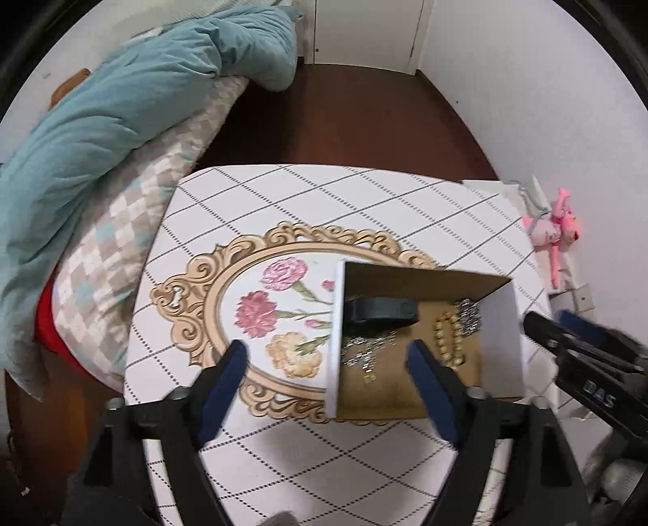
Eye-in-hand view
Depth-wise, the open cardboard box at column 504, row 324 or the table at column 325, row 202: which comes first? open cardboard box
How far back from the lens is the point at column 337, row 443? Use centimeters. 19.7
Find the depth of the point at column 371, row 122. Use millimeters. 1133
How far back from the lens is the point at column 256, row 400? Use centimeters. 21.0
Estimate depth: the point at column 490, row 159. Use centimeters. 94.6
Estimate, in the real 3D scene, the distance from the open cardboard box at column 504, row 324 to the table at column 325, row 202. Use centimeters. 25.4
